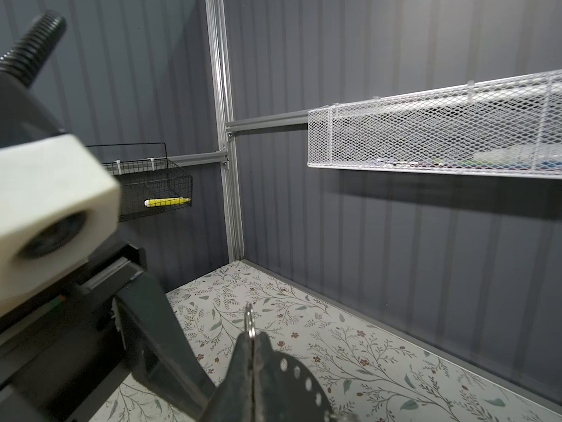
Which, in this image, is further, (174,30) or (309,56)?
(174,30)

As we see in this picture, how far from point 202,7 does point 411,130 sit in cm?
75.1

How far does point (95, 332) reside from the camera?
11.1 cm

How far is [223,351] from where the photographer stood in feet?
1.747

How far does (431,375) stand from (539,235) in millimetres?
280

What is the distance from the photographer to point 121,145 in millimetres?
639

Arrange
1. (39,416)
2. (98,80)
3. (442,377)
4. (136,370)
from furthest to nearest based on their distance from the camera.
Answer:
(98,80) → (442,377) → (136,370) → (39,416)

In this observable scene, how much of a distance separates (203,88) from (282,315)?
2.305ft

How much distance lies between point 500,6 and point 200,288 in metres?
0.850

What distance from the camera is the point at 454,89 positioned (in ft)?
1.315

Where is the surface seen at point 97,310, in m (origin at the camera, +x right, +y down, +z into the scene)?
(-0.085, 0.043, 0.106)

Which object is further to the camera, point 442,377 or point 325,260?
point 325,260

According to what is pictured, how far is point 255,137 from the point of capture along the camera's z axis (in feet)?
2.634

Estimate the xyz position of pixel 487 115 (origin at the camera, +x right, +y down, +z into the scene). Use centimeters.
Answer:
(28.4, -12.4, 37.6)

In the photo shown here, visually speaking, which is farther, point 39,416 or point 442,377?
point 442,377

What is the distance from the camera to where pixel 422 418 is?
41.7 centimetres

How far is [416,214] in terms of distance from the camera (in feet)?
1.767

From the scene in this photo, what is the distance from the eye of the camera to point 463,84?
406mm

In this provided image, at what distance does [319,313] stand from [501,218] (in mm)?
402

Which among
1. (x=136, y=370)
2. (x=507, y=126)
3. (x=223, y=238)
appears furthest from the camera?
(x=223, y=238)

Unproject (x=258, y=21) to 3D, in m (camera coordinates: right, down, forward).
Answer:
(-0.067, -0.508, 0.696)

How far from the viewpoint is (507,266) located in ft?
1.525

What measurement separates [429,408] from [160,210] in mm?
640
